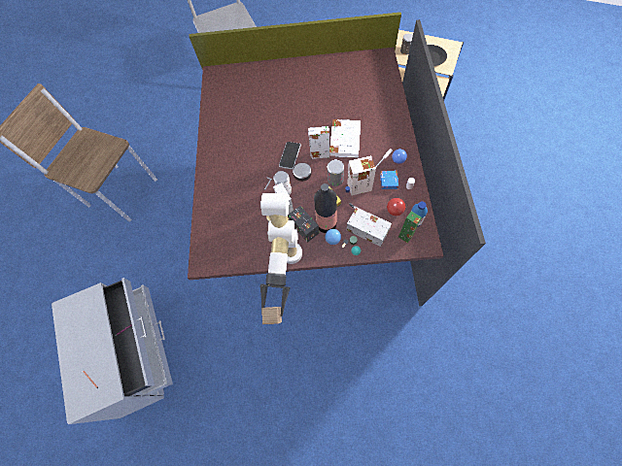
Input: Which is nearest the camera out of the bottle at <326, 208> and the phone at <290, 155>?
Output: That would be the bottle.
Input: Which is nearest the camera out of the box at <368, 226> and the spot at <569, 404>?
Output: That would be the box at <368, 226>.
Input: Which is nearest the camera out of the spot at <397, 275> and the spot at <350, 223>?
Output: That would be the spot at <350, 223>.
Input: Which is nearest the camera out of the spot at <291, 248> and the can at <302, 172>?
Output: That would be the spot at <291, 248>.
Input: Which is nearest the camera out of the spot at <290, 232> and the spot at <368, 240>?
Output: That would be the spot at <290, 232>.
Input: Distance between the spot at <569, 404> and the spot at <368, 240> please
Report lengths in centimetres.
Output: About 165 cm, straight-line.
Input: what depth is the spot at <367, 189> at
Report lengths in centimetres.
Output: Around 161 cm.
Input: distance from the box at <368, 226> to the can at <302, 172>, in centimetres?
Output: approx 41 cm
